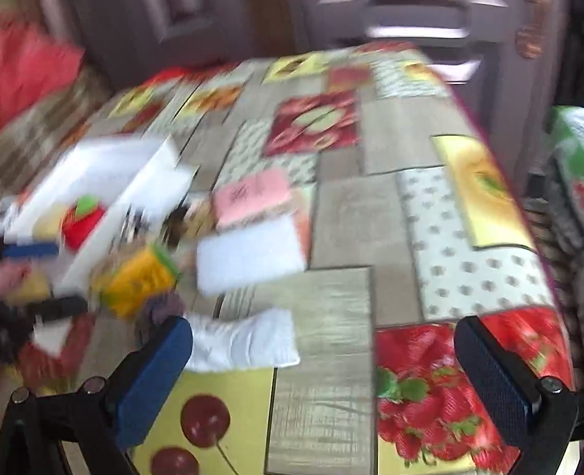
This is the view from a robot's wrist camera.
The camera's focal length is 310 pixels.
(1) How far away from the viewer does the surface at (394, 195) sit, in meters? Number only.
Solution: 0.278
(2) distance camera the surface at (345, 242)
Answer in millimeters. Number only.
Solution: 262
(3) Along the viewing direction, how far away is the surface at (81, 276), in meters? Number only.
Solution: 0.270
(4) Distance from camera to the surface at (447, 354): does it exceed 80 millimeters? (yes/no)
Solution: yes
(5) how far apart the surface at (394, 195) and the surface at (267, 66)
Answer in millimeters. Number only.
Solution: 484
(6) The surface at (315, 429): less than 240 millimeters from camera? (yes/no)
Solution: yes
